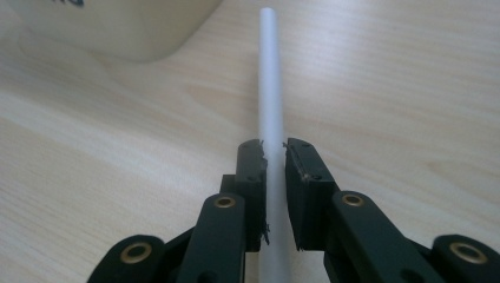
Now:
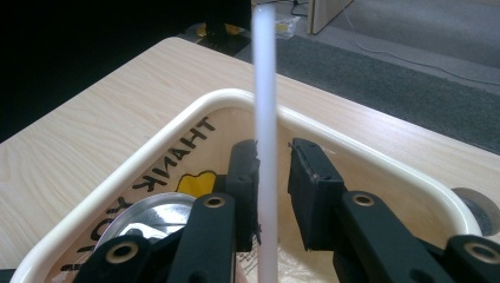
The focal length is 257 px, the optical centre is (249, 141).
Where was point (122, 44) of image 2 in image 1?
out of view
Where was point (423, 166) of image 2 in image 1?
out of view
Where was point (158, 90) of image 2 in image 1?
out of view
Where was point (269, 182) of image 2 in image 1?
moved
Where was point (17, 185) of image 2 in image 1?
out of view
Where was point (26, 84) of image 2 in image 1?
out of view
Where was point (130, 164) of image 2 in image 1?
out of view
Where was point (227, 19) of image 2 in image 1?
out of view
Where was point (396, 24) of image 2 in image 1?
out of view
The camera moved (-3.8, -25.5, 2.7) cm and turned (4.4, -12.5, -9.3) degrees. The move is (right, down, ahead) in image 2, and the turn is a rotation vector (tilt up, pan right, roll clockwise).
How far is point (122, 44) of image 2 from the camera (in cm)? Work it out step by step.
Match in image 1: out of view, so can't triangulate
Depth by eye ≈ 105.6 cm
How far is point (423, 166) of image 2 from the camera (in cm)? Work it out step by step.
Match in image 1: out of view, so can't triangulate
Depth by eye ≈ 28.5 cm
